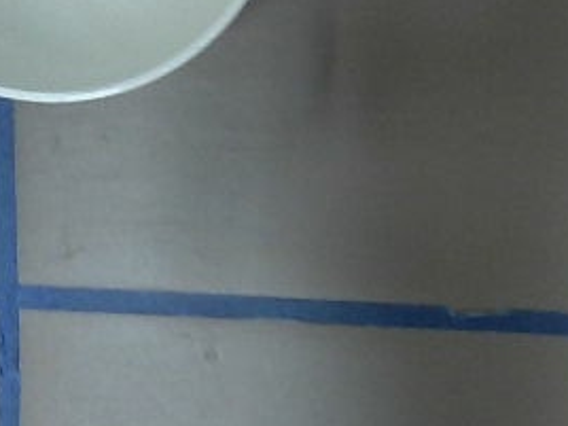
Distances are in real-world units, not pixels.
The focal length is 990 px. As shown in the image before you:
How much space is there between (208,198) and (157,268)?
0.121 feet

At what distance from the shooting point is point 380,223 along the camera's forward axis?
0.406 m

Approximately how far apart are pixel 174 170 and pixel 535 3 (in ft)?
0.517

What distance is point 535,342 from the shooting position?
41.8 cm

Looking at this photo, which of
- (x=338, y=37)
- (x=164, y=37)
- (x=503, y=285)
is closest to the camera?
(x=164, y=37)

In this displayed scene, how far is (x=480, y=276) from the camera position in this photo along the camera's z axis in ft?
1.348

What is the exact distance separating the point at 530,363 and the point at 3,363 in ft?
0.731

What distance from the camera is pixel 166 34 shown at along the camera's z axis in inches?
13.66

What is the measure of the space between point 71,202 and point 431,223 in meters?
0.147

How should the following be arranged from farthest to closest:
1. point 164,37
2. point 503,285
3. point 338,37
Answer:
1. point 503,285
2. point 338,37
3. point 164,37

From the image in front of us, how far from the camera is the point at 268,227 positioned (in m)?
0.408

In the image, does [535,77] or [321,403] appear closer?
[535,77]

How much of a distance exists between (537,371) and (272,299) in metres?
0.116

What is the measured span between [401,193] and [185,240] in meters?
0.091

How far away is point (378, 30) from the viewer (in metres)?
0.385

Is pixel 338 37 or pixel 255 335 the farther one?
pixel 255 335

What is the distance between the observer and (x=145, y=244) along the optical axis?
411 millimetres

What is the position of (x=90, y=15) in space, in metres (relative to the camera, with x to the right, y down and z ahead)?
(-0.073, -0.075, 0.374)

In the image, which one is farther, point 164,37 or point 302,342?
point 302,342

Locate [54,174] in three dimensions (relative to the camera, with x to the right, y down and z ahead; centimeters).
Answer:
(-9.3, -1.6, 40.5)

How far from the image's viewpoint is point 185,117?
39.7 cm

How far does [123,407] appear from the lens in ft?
1.410

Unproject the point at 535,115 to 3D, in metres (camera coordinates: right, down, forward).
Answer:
(0.100, -0.039, 0.392)
